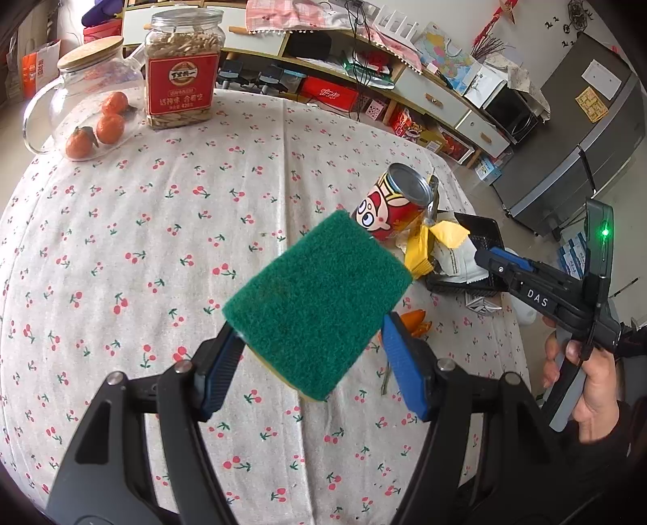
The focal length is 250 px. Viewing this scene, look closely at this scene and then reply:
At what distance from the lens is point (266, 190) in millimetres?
245

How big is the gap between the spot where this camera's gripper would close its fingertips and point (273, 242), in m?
0.106

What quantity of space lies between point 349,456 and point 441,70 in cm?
160.9

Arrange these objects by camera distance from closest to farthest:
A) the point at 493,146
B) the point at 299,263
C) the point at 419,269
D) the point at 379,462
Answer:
the point at 299,263, the point at 379,462, the point at 419,269, the point at 493,146

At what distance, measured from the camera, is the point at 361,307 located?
0.358 feet

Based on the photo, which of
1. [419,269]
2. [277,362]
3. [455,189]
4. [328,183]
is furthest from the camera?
[455,189]

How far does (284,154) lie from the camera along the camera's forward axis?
282 mm

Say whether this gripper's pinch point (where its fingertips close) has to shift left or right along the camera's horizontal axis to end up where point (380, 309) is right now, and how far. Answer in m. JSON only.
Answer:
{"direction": "right", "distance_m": 0.032}

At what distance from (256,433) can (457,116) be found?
154.5cm

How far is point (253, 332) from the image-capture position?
9.1 centimetres

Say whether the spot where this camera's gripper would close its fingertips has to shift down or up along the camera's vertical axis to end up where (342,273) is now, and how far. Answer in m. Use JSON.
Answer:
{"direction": "up", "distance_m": 0.026}

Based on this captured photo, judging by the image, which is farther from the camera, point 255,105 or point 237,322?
point 255,105

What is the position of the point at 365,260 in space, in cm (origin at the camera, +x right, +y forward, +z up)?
(2.6, 12.2, -0.3)

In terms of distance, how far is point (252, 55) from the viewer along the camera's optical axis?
81.8 cm

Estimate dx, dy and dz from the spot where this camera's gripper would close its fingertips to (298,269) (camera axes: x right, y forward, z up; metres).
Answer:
(-0.006, -0.021, 0.028)

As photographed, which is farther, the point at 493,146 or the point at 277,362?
the point at 493,146

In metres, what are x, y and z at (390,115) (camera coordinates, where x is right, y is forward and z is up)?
(0.414, 1.146, 0.748)

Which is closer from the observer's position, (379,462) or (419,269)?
(379,462)

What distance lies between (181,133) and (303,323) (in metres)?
0.275

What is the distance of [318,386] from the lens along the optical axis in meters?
0.088

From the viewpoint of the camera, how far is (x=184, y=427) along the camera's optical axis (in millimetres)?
46

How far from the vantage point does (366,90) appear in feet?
3.470

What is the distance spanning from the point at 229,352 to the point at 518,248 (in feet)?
5.915

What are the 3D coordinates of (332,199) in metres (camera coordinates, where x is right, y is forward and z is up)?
(0.022, 0.281, 0.063)

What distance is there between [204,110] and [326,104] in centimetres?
101.0

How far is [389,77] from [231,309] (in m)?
1.274

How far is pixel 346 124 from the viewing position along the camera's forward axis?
38.2 centimetres
